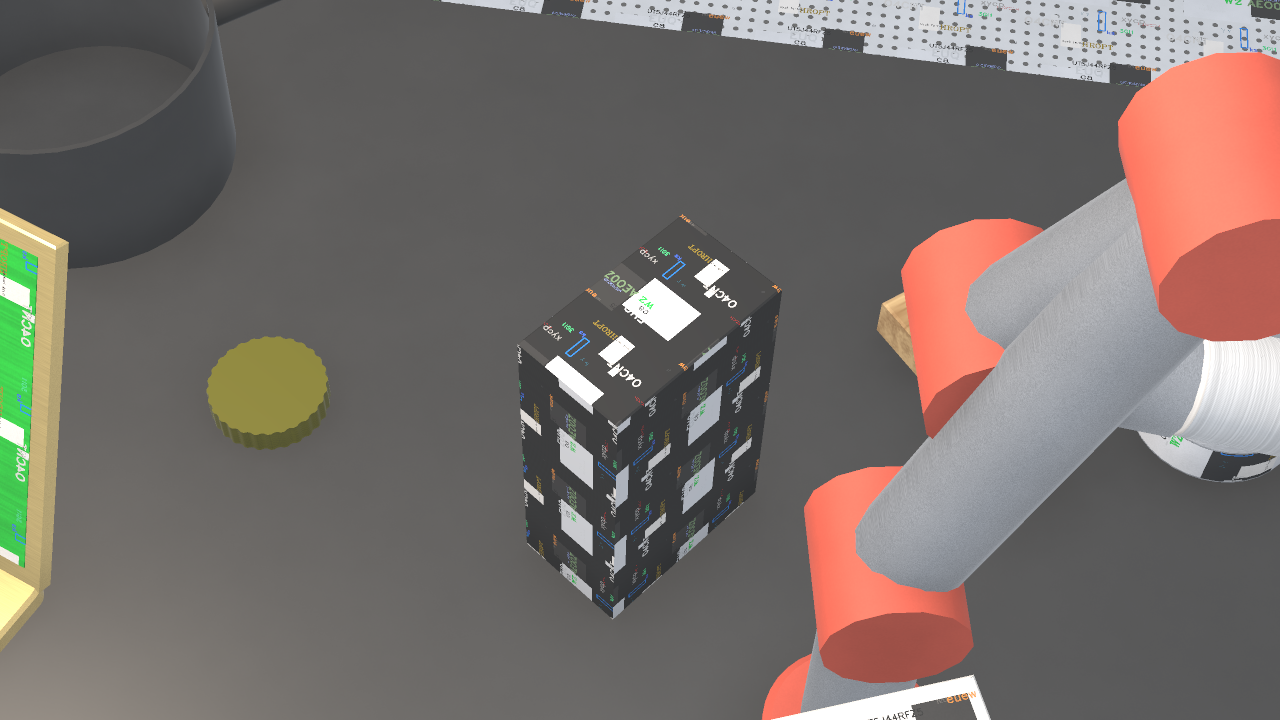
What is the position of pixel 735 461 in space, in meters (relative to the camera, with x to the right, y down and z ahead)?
(0.045, 0.048, 0.935)

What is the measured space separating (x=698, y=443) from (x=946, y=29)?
171.4 cm

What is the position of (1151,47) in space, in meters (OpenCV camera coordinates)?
(0.646, -0.394, 2.486)

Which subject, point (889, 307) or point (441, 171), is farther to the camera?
point (441, 171)

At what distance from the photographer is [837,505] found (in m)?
0.76

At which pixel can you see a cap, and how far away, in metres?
[268, 393], 0.996 metres

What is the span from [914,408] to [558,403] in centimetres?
25.3

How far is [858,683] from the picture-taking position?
796 millimetres

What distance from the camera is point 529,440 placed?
0.88 m

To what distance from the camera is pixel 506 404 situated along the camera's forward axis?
1.01m

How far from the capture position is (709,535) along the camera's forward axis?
97.0cm

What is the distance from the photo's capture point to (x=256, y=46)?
3.790ft

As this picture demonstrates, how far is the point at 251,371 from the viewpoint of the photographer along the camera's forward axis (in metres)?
1.00

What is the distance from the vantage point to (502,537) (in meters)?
0.97

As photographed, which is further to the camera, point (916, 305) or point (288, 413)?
point (288, 413)

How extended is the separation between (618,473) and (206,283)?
1.061 ft

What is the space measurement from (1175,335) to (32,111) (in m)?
0.73
